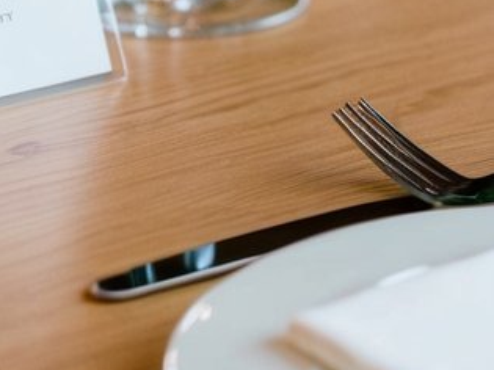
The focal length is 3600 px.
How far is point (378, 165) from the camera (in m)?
0.71
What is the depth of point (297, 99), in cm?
74.9
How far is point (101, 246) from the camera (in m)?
0.68
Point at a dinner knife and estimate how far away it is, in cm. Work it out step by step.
Position in the image: (240, 251)
Edges: (88, 292), (424, 201)
Span in pixels = sqrt((424 - 88)^2 + (292 - 201)^2) = 348 px
Actual span: about 6.5 cm
Depth = focal length * actual span / span in pixels = 3600 * 6.5 / 348 = 67.2 cm
